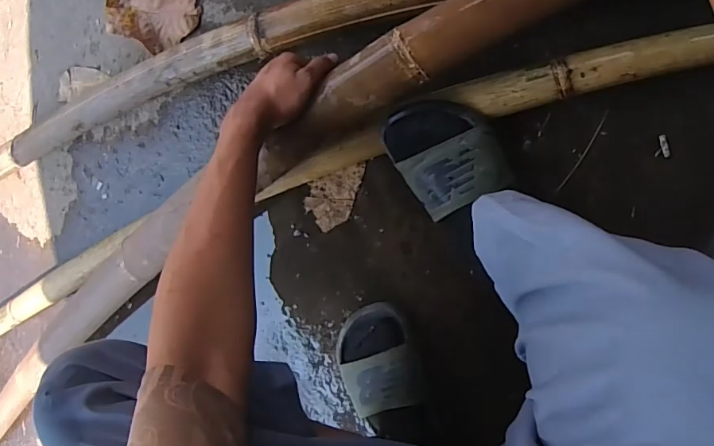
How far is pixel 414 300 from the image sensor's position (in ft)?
2.146

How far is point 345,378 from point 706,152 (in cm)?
60.5

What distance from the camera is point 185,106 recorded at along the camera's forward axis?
0.710 meters

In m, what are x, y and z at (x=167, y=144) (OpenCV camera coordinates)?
(-0.303, -0.125, 0.722)

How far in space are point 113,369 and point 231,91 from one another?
0.446 meters

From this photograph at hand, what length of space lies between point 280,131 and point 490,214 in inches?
11.56

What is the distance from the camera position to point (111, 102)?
26.78 inches

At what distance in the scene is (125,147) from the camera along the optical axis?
2.433 ft

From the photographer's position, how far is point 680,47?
0.497 metres

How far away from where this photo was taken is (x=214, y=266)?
1.266 feet

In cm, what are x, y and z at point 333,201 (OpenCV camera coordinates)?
(-3.2, -2.9, 66.8)

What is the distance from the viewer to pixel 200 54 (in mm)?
625

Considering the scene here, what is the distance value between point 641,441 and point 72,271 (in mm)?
866

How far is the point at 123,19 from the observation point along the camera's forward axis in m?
0.696

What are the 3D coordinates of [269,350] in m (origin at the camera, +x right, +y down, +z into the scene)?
(-0.135, 0.182, 0.704)

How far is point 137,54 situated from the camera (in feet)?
2.372
